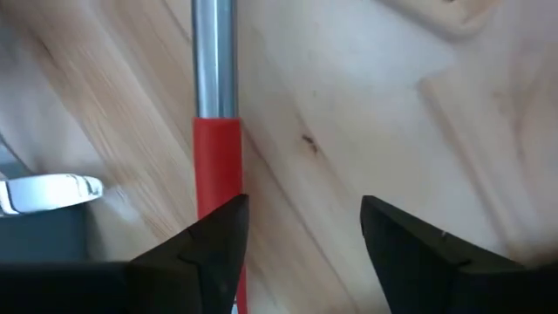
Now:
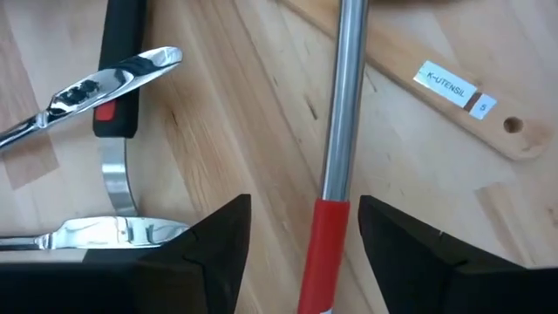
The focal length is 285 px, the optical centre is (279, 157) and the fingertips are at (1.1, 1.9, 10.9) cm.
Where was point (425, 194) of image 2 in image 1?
[358, 97]
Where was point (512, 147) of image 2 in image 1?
[453, 18]
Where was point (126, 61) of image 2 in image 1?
out of view
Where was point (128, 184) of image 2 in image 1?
[3, 141]
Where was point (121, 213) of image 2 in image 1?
[10, 175]
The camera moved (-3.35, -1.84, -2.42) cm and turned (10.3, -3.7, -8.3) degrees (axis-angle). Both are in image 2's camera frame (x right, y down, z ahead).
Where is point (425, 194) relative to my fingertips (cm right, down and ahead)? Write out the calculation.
Same point in image 1: (358, 97)
Lens distortion: small
With the camera's turn undone = (358, 97) rotated by (-10.3, 3.7, 8.3) degrees = (381, 162)
Disparity in x = 381 − 425 = -44 px
Pixels from centre = 381 − 279 = 102 px
Depth = (focal length × move right − pixels from centre × move ahead) / disparity = (285 × (-3.35) − 102 × (-2.42)) / (-44) = (-954.75 − (-246.84)) / (-44) = -707.91 / (-44) = 16.1 cm
Right of the camera ≈ 8.4 cm
Down from the camera ≈ 2.1 cm
From the fingertips = (right, down, depth) − fingertips = (8.4, 2.1, 16.1) − (1.1, 1.9, 10.9) = (7.3, 0.2, 5.2) cm
Is that point where the fingertips would close? no
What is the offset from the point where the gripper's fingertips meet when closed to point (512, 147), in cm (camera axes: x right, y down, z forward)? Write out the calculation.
Same point in image 1: (453, 18)
Lens distortion: small
With the camera's turn undone = (453, 18) rotated by (-10.3, 3.7, 8.3) degrees = (482, 99)
Disparity in y = 99 − 147 = -48 px
Pixels from centre = 99 − 157 = -58 px
Depth = (focal length × move down − pixels from centre × move ahead) / disparity = (285 × (-1.84) − (-58) × (-2.42)) / (-48) = (-524.4 − 140.36) / (-48) = -664.76 / (-48) = 13.8 cm
Right of the camera ≈ 11.5 cm
Down from the camera ≈ -0.5 cm
From the fingertips = (right, down, depth) − fingertips = (11.5, -0.5, 13.8) − (1.1, 1.9, 10.9) = (10.4, -2.4, 2.9) cm
Is that point where the fingertips would close? no
